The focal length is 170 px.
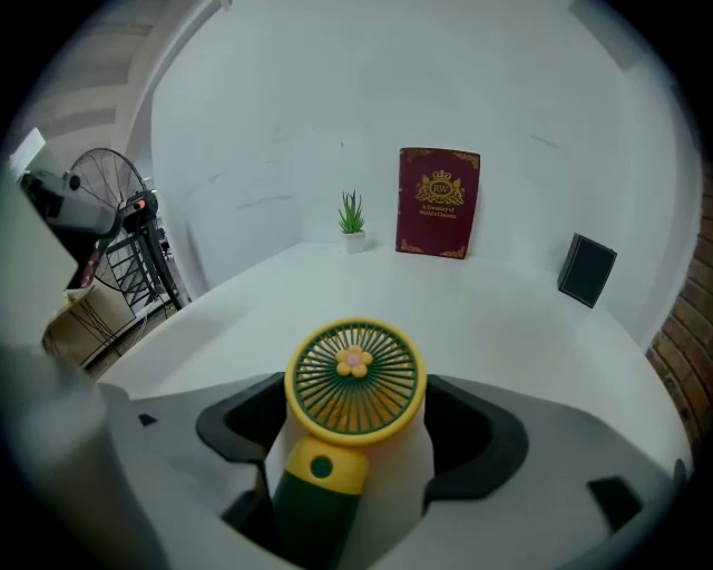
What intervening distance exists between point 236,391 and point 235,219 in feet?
2.299

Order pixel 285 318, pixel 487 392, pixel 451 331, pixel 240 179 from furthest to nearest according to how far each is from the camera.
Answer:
pixel 240 179, pixel 285 318, pixel 451 331, pixel 487 392

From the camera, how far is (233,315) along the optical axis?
198 millimetres

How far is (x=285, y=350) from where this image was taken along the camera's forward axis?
0.152 meters

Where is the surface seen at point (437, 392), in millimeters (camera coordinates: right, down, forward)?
(44, 57, 79)

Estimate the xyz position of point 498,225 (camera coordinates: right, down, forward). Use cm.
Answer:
(31.3, -13.9, 29.4)

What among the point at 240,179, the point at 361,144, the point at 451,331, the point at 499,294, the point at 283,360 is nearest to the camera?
the point at 283,360

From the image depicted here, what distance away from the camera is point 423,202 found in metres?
0.305

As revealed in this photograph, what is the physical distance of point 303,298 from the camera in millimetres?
229

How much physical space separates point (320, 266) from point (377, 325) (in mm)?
244

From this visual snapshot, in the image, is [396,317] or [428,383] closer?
[428,383]

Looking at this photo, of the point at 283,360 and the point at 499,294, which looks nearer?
the point at 283,360

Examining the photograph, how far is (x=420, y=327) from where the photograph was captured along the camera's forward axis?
0.172 m

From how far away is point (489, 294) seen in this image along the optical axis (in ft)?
0.711

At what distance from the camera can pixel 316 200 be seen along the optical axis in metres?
0.416

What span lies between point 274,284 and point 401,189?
30.6 centimetres

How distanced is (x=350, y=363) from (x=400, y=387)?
33mm

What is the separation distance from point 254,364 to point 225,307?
0.134 m

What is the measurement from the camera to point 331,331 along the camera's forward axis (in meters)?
0.107

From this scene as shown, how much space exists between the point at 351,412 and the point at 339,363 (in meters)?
0.031

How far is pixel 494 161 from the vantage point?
0.240 meters

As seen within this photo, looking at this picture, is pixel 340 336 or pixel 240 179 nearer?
pixel 340 336

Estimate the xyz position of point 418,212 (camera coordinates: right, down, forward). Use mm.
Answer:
(127, -157, 318)
